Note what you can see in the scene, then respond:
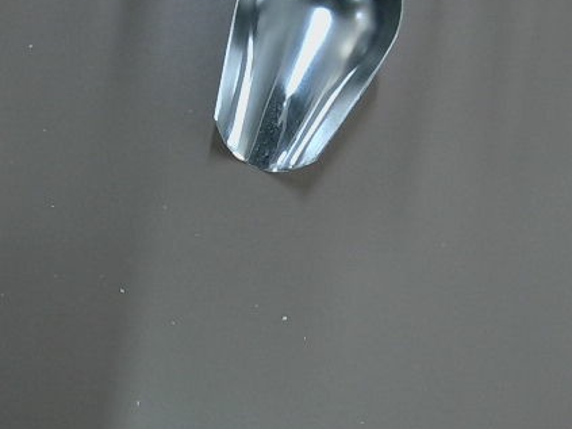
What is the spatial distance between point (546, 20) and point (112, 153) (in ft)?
0.991

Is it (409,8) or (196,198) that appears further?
(409,8)

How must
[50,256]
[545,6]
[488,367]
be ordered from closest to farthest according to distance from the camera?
[50,256] → [488,367] → [545,6]

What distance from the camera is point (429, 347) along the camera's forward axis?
1.313 ft

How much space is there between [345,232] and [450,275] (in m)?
0.073

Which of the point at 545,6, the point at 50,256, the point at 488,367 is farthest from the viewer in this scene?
the point at 545,6

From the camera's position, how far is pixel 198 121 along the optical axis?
0.399 meters

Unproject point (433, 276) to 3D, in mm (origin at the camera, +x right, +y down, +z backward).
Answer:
(94, 40, -406)

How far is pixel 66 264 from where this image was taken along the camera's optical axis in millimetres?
377

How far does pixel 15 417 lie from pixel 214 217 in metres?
0.171

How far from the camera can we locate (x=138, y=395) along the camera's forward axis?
1.222 ft

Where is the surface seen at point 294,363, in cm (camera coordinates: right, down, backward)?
(0.5, 9.3, -38.8)

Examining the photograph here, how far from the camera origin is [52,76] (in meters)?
0.390

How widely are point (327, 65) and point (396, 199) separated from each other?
0.096m

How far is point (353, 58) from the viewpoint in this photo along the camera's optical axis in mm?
390

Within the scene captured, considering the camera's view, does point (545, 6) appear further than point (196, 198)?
Yes

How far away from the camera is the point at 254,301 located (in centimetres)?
38.9

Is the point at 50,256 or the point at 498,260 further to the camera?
the point at 498,260

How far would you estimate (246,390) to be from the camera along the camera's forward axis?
38.2 centimetres

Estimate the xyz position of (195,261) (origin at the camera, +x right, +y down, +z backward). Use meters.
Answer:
(-0.057, 0.030, -0.387)

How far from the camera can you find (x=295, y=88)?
0.388 m

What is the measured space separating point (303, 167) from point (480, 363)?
0.168 m

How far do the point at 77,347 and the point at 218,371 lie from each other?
8.7 cm
